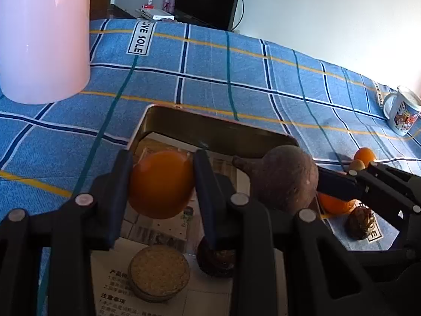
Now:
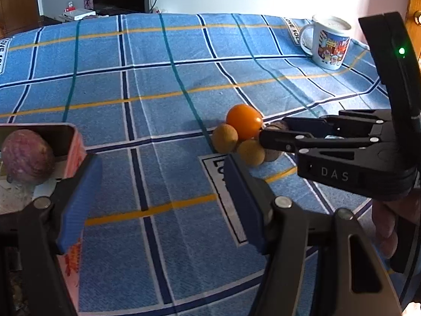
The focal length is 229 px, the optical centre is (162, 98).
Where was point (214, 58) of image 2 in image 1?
[330, 103]
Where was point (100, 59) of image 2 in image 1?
[249, 76]
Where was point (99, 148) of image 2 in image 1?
hidden
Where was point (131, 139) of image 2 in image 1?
hidden
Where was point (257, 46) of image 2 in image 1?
[356, 101]
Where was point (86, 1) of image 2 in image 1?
[166, 4]
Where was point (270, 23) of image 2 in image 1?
[365, 83]
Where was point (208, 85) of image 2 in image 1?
[333, 126]
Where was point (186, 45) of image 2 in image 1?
[312, 86]
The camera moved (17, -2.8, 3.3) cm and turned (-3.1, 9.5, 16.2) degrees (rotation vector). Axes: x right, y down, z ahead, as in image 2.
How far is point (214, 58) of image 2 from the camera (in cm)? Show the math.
In image 1: (330, 103)
Lens distortion: too large to triangulate
Estimated depth ~ 38.4 cm
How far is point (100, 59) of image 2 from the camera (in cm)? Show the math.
In image 1: (249, 76)
Lens distortion: too large to triangulate
Estimated depth ~ 35.7 cm
